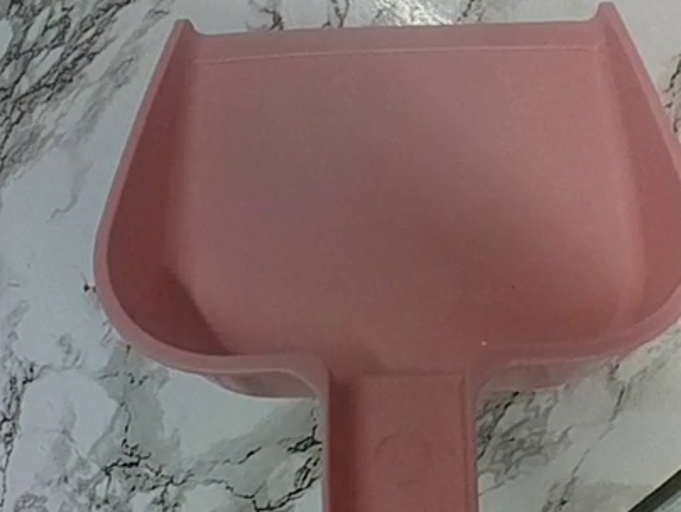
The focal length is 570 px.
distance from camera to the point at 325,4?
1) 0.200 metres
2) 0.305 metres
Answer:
1
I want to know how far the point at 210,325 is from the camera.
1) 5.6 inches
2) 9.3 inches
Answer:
1
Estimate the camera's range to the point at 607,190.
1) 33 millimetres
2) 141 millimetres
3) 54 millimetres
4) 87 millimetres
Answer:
2
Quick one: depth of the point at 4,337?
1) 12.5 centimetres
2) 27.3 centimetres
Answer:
2
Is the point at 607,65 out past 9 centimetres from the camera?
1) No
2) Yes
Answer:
2
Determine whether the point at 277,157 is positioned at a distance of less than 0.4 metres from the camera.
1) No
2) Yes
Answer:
2
